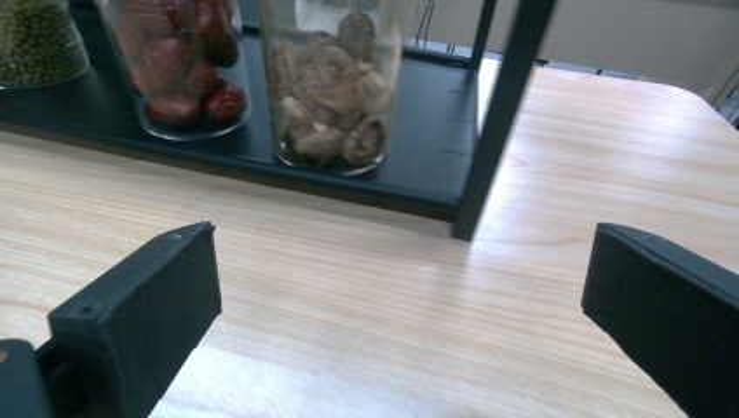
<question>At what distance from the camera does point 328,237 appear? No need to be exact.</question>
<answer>7 inches</answer>
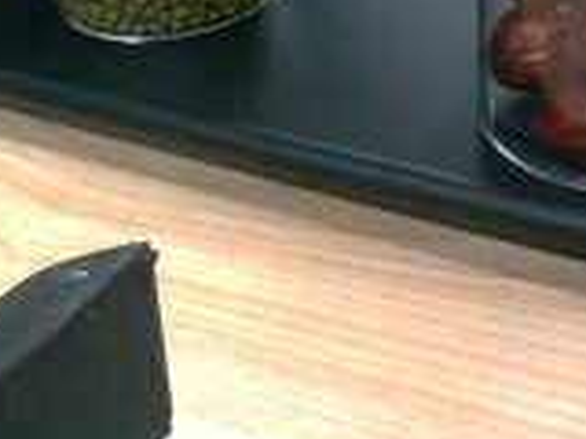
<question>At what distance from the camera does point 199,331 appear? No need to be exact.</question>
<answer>6 inches</answer>
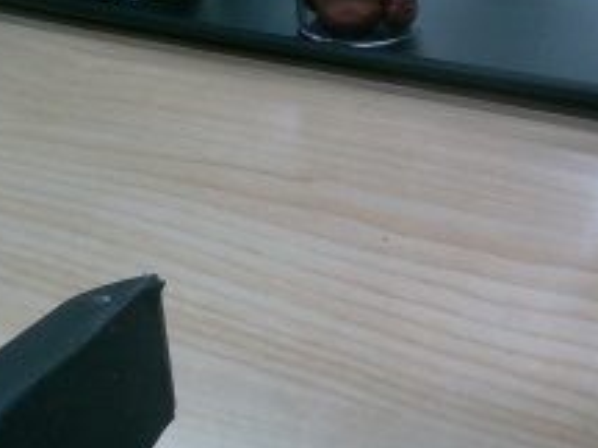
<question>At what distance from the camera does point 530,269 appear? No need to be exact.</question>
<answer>7 inches</answer>
